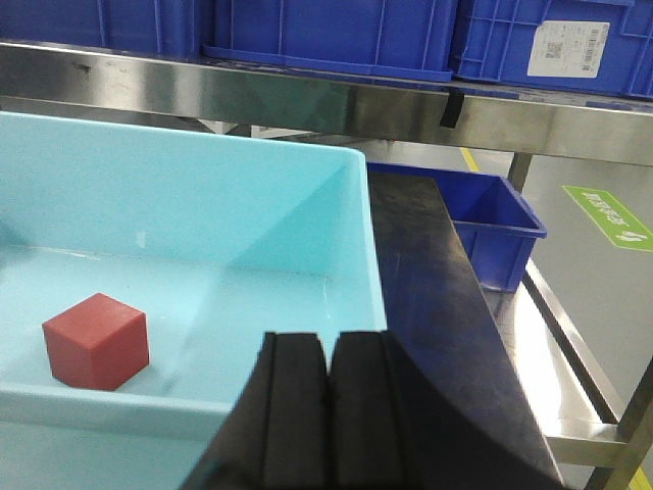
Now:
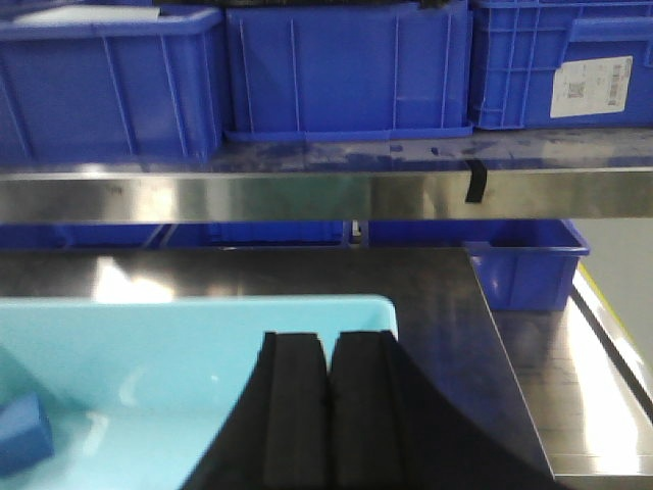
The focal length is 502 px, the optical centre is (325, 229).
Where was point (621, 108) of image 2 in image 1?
[594, 75]
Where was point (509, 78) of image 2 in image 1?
[492, 28]
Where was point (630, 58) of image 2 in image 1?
[607, 24]
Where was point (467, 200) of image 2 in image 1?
[441, 124]
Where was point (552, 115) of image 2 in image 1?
[529, 74]
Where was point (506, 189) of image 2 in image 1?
[481, 115]
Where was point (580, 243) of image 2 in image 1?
[537, 226]
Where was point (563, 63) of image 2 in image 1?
[545, 21]
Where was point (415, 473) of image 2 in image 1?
on the gripper
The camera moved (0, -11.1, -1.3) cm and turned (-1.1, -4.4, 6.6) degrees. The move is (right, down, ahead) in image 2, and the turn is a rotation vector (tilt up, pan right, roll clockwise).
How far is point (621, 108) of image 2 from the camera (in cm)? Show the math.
Same point in image 1: (594, 75)
Lens distortion: small
Corrected for the turn = (594, 75) rotated by (1.1, 4.4, -6.6) degrees = (626, 23)
Disparity in y = 23 − 108 = -85 px
Pixels from centre = 23 − 229 = -206 px
Depth = (focal length × move down − pixels from centre × move ahead) / disparity = (502 × (-11.1) − (-206) × (-1.3)) / (-85) = (-5572.2 − 267.8) / (-85) = -5840 / (-85) = 68.7 cm
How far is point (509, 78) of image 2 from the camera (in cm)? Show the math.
Same point in image 1: (492, 28)
Lens distortion: small
Corrected for the turn = (492, 28) rotated by (1.1, 4.4, -6.6) degrees = (512, -10)
Disparity in y = -10 − 78 = -88 px
Pixels from centre = -10 − 229 = -239 px
Depth = (focal length × move down − pixels from centre × move ahead) / disparity = (502 × (-11.1) − (-239) × (-1.3)) / (-88) = (-5572.2 − 310.7) / (-88) = -5882.9 / (-88) = 66.9 cm
